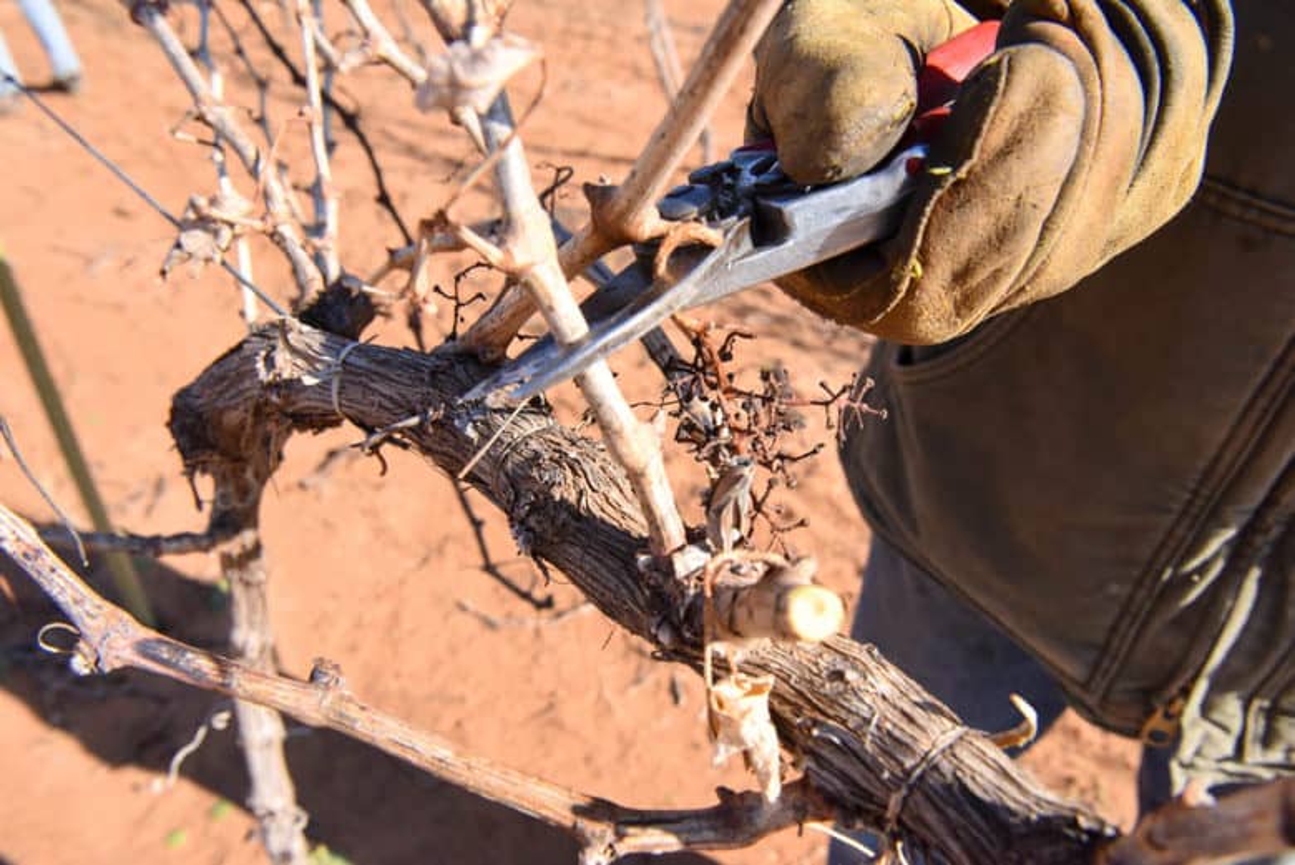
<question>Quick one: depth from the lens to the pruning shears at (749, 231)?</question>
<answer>The camera is 36.7 centimeters from the pruning shears at (749, 231).</answer>
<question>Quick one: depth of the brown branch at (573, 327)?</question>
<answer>The camera is 33.3 centimeters from the brown branch at (573, 327).</answer>
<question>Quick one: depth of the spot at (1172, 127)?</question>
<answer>The camera is 39.1 centimeters from the spot at (1172, 127).</answer>
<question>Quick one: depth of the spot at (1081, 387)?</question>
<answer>The camera is 51.7 centimeters from the spot at (1081, 387).</answer>
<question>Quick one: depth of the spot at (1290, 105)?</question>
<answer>The camera is 43.1 centimeters from the spot at (1290, 105).</answer>
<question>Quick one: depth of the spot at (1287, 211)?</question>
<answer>The camera is 43.6 centimeters from the spot at (1287, 211).</answer>
